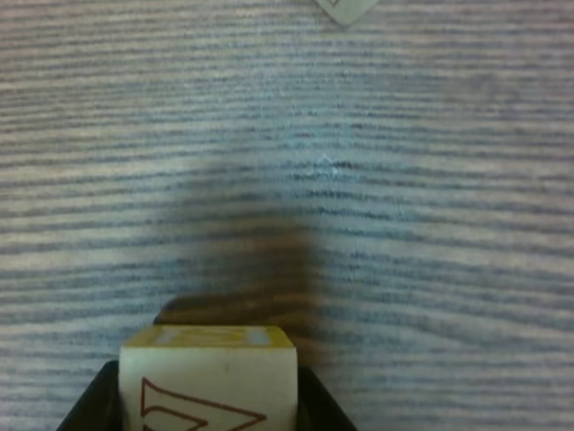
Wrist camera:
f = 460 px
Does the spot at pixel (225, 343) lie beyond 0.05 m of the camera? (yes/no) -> yes
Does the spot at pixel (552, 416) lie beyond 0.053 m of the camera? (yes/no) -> yes
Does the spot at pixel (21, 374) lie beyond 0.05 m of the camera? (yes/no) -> yes
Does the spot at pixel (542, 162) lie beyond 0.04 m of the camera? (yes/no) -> yes
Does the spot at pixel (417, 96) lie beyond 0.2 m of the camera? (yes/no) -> no
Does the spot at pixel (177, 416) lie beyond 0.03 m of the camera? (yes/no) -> yes
